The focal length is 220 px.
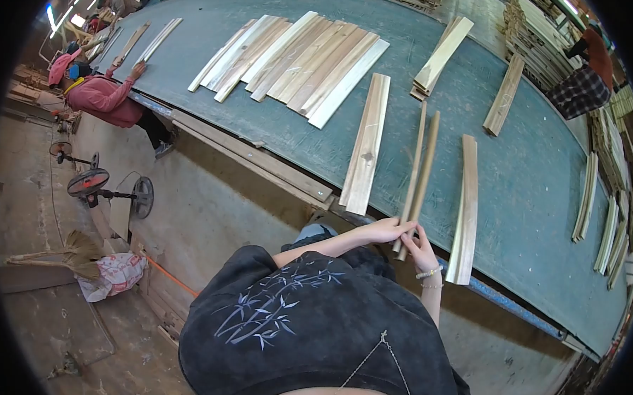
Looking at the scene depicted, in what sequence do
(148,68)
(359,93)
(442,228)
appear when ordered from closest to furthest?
(442,228), (359,93), (148,68)

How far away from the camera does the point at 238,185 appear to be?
1451mm

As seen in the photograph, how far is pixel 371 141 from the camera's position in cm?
50.9

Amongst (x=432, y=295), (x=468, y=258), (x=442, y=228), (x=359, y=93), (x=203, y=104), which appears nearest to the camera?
(x=432, y=295)

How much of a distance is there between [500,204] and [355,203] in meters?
0.483

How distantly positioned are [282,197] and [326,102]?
2.835 feet

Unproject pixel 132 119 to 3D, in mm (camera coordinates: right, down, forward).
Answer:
(-1144, -495, 920)

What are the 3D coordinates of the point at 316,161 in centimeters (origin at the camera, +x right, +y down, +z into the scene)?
(-0.1, -9.2, 55.8)

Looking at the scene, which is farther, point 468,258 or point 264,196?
point 264,196

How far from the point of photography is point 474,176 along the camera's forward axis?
1.545 feet

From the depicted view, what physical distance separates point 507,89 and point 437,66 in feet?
0.955

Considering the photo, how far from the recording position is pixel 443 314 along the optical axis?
1167 mm

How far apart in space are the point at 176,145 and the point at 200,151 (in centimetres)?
30.9

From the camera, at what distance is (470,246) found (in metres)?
0.436

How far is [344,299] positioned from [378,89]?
0.556m

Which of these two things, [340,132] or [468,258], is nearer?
[468,258]

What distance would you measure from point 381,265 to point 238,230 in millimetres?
1180

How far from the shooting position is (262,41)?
650 millimetres

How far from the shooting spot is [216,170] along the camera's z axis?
4.940 ft

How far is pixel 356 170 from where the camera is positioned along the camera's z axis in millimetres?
501

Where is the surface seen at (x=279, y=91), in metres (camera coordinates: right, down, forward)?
(-0.116, -0.333, 0.619)

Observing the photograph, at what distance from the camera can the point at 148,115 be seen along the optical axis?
119.6cm

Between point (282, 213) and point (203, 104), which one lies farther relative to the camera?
point (282, 213)
